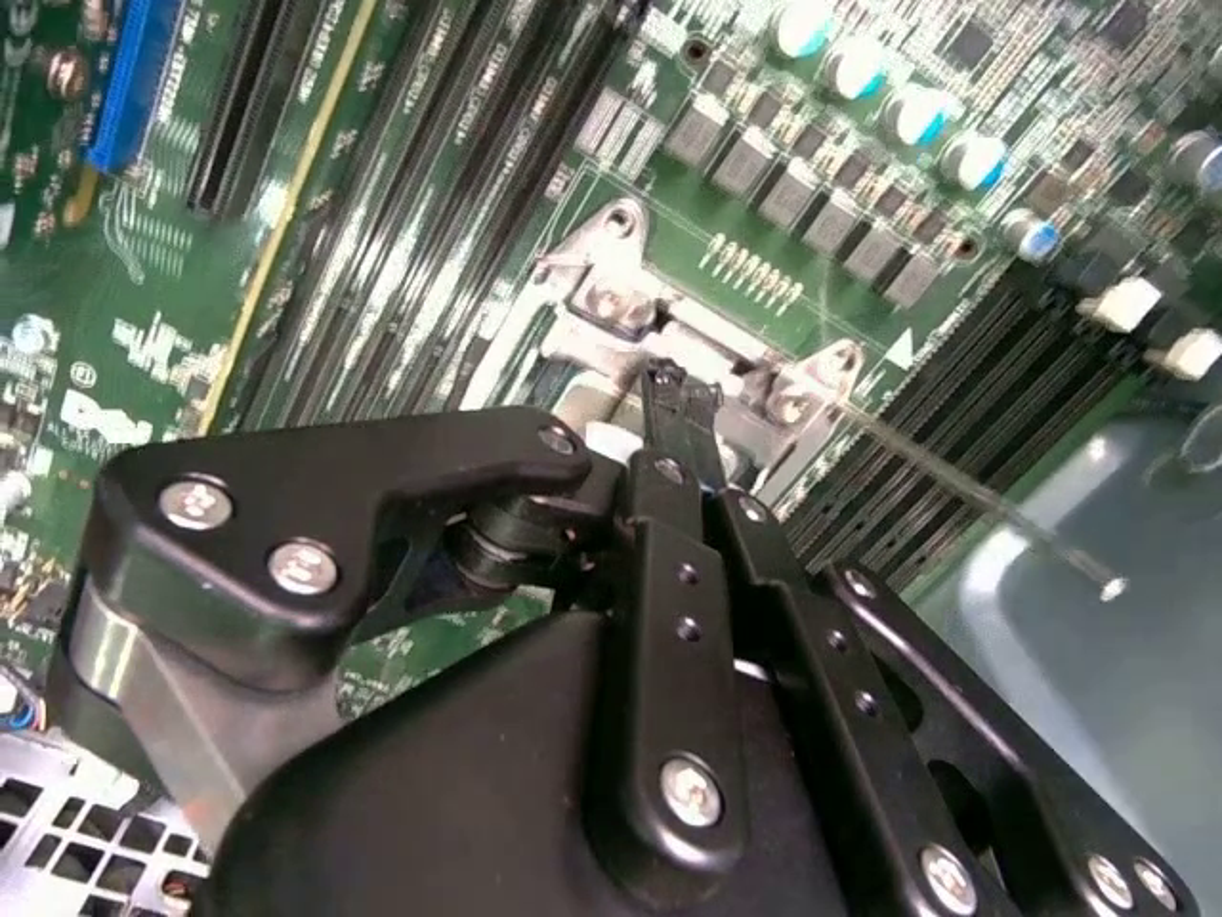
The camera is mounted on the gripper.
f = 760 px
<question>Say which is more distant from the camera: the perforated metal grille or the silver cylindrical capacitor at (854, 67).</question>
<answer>It's the perforated metal grille.</answer>
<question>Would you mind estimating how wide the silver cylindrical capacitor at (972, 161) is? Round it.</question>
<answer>Somewhere near 1 cm.</answer>
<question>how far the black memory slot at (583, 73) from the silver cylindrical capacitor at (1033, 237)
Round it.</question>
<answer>Straight line: 9 cm.</answer>
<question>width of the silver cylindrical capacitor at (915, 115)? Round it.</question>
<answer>1 cm, roughly.</answer>
